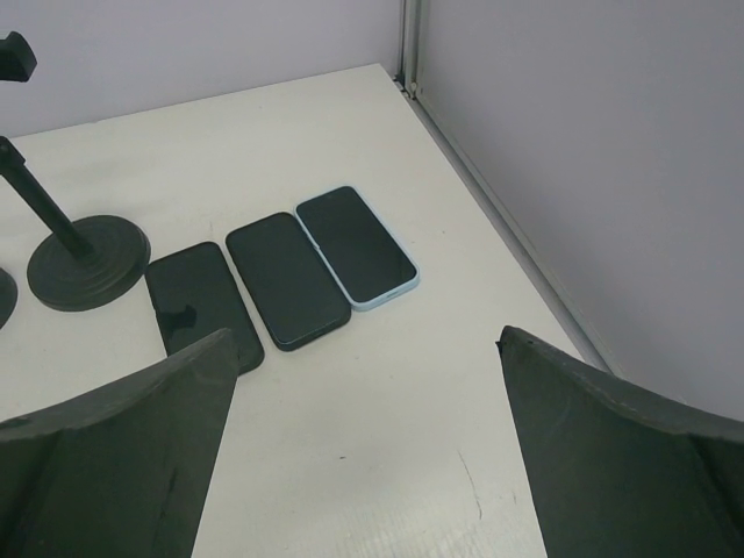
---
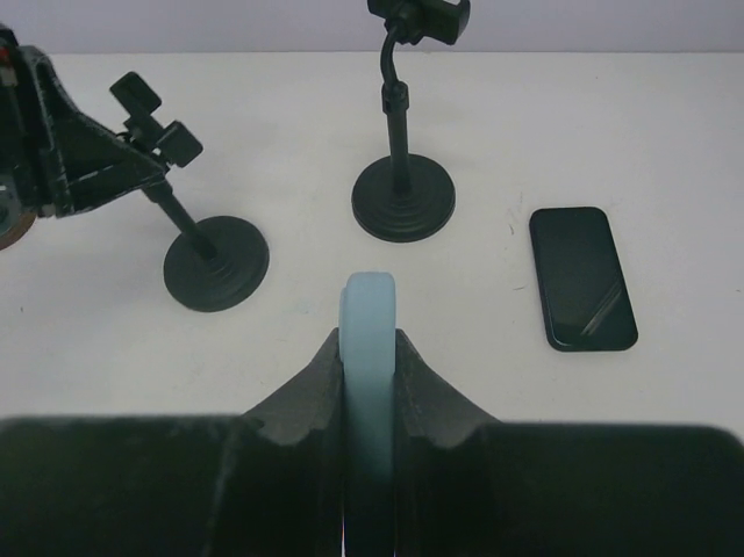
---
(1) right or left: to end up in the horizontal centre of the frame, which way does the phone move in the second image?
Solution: left
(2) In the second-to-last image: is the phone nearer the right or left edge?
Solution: left
